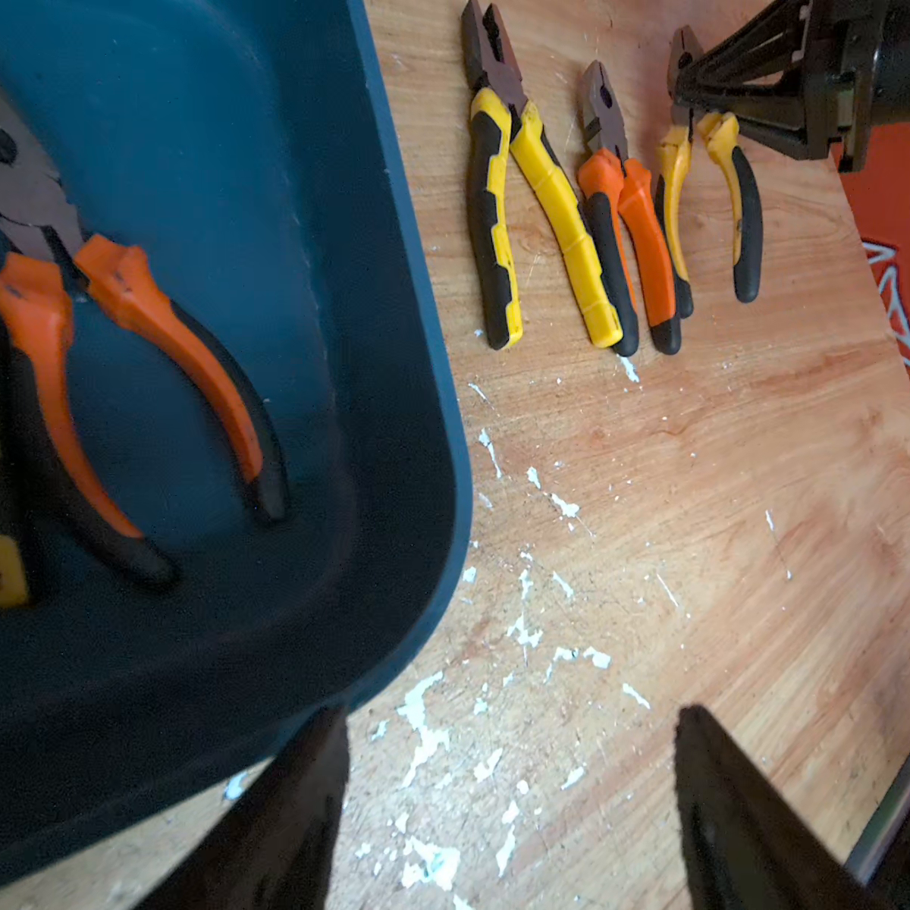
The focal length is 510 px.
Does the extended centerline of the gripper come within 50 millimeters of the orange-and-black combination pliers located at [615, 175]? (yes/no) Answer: No.
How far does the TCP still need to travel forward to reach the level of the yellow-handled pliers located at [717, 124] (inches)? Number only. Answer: 11.3
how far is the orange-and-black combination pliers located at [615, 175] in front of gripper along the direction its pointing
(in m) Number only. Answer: 0.250
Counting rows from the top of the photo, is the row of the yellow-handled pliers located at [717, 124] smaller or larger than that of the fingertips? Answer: Smaller.
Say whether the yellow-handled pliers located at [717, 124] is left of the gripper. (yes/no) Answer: No.
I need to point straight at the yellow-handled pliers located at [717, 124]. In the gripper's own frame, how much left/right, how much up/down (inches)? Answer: right 5.0; up 4.3
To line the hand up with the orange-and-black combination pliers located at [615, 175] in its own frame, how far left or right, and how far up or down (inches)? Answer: right 2.5; up 3.3
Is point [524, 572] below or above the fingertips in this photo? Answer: Above.
